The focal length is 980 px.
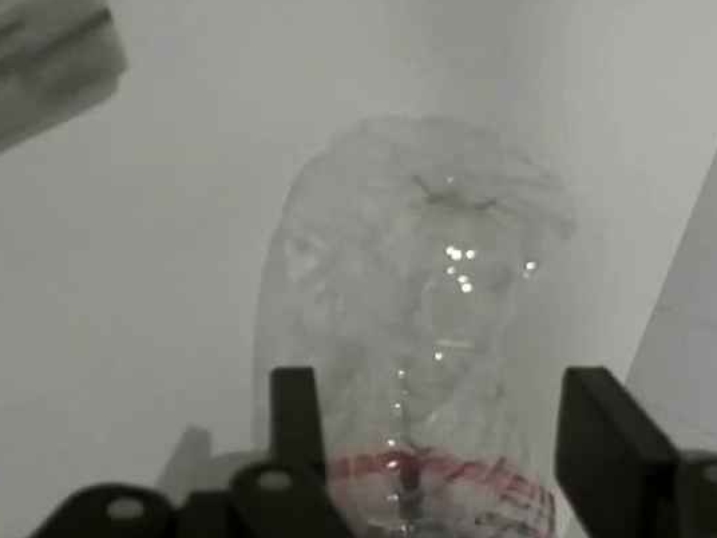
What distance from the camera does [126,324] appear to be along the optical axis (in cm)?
18.7

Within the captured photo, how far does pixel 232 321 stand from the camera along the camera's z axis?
0.696ft

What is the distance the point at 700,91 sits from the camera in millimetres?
364

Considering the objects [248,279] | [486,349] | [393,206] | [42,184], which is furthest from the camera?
[486,349]

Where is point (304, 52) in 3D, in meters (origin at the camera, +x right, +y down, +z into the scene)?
(-0.011, -0.043, 0.197)

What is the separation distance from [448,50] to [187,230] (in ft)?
0.269

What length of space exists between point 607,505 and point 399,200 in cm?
10.4

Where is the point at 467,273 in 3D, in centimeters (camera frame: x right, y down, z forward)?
(2.7, 0.1, 25.0)

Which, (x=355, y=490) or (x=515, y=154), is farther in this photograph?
(x=515, y=154)

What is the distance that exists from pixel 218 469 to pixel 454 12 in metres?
0.119

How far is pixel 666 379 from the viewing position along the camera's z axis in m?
0.903

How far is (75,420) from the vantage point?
0.186m

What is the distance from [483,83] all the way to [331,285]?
6.6 centimetres

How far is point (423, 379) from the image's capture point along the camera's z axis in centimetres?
25.2

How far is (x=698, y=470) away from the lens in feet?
0.424

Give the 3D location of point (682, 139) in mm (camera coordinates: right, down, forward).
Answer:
(116, -46, 370)

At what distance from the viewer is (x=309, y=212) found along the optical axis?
0.219 meters

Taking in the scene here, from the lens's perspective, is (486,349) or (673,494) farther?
(486,349)

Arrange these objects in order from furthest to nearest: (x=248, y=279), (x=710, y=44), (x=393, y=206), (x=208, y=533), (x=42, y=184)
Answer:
(x=710, y=44), (x=393, y=206), (x=248, y=279), (x=42, y=184), (x=208, y=533)

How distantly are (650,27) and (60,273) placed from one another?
0.702ft

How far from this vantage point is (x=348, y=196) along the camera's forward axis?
224 millimetres

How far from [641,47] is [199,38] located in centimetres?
18.1

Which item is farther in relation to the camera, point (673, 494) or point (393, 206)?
point (393, 206)
